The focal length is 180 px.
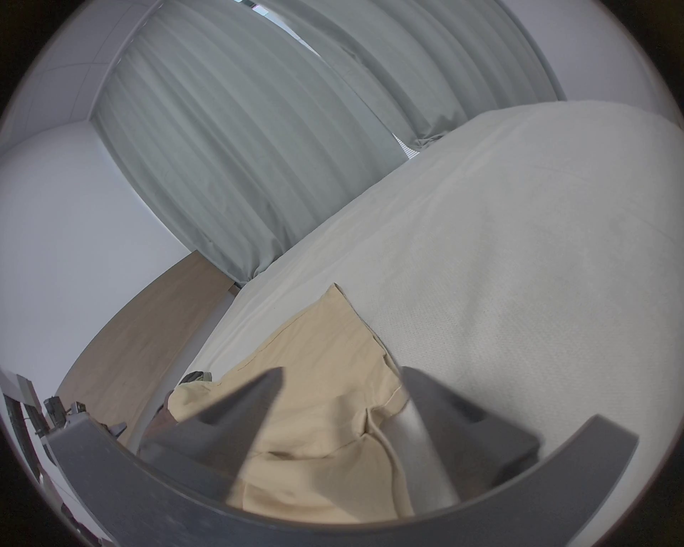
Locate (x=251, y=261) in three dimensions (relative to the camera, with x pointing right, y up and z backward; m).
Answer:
(-0.635, 0.088, -1.222)

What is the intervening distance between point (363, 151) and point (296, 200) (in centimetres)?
46.9

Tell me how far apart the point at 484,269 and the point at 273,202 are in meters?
1.136

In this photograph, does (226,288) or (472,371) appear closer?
(472,371)

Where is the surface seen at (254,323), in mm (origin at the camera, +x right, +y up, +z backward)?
(-246, -141, -484)

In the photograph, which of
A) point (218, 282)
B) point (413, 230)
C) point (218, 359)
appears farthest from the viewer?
point (218, 282)

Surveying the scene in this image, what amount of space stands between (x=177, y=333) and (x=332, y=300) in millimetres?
1061

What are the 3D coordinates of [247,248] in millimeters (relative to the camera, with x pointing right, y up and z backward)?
(-644, 178, -1176)

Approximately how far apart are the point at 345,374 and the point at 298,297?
0.871 feet

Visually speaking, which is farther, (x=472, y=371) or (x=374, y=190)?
(x=374, y=190)

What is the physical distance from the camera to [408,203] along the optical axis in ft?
1.254

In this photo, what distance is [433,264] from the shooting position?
197 mm

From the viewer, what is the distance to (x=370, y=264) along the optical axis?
0.978ft

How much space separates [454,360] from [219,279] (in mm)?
1461

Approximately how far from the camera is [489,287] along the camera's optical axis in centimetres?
12.8

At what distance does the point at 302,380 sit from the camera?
7.75 inches

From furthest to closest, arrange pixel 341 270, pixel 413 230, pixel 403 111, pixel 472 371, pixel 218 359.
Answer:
pixel 403 111 → pixel 218 359 → pixel 341 270 → pixel 413 230 → pixel 472 371

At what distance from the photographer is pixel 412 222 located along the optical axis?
305 millimetres

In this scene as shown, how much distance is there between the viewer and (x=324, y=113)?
754mm

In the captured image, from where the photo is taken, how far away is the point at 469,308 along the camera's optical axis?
0.129 meters

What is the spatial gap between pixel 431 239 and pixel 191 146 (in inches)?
56.06

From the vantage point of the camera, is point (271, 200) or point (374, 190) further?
point (271, 200)

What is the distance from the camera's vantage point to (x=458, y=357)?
0.109 metres
